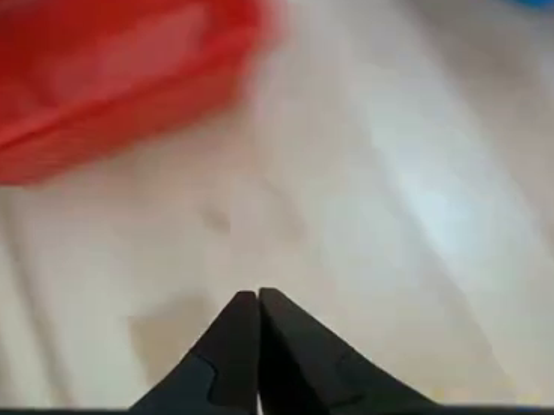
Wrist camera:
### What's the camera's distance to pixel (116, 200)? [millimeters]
230

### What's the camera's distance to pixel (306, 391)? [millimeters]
67

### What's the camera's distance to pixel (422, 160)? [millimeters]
228

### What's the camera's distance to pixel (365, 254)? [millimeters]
218

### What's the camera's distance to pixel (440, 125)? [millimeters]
231

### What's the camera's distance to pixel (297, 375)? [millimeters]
71

